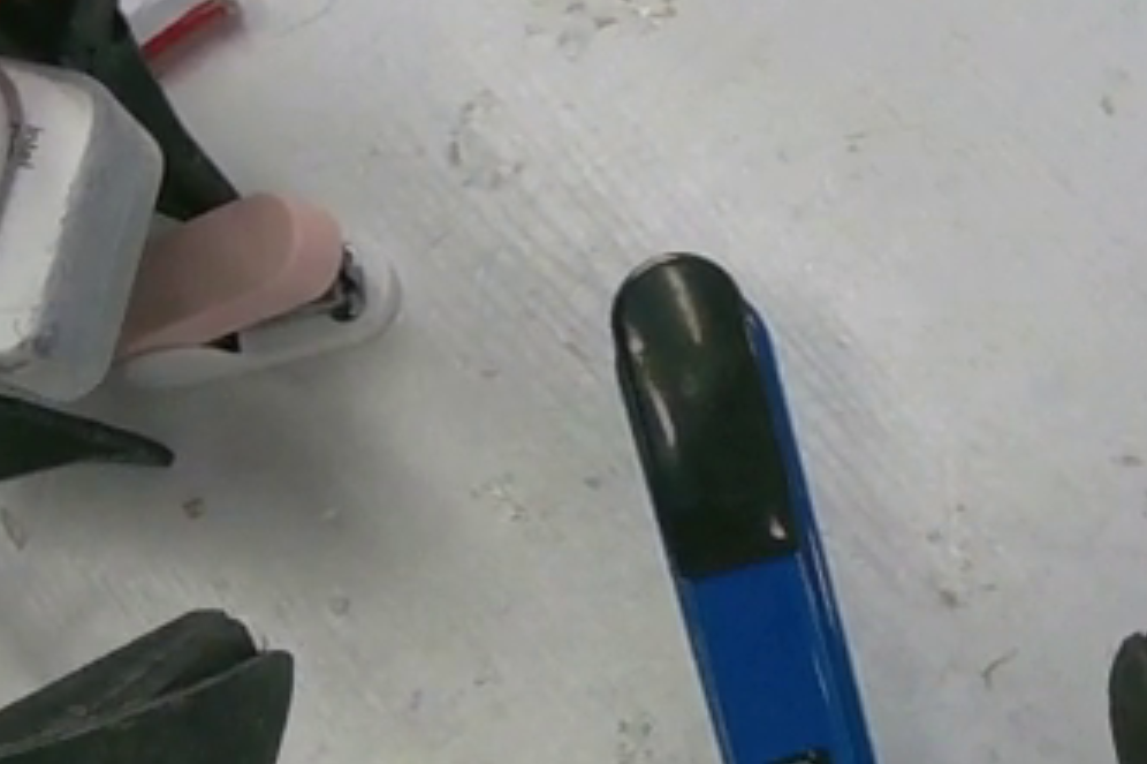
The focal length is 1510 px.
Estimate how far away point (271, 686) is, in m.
0.144
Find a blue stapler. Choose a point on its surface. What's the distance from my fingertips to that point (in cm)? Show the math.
Where the fingertips would meet: at (691, 648), depth ≈ 14.9 cm
Blue stapler: at (765, 620), depth ≈ 30.0 cm
Forward = object depth − fingertip depth = 30.0 − 14.9 = 15.1 cm
Right of the fingertips ≈ 1.2 cm
Down from the fingertips ≈ 1.3 cm
Straight-line distance = √(forward² + right² + down²) = √(15.1² + 1.2² + 1.3²) = 15.2 cm
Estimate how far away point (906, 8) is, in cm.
36.9
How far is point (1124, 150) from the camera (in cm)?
36.1
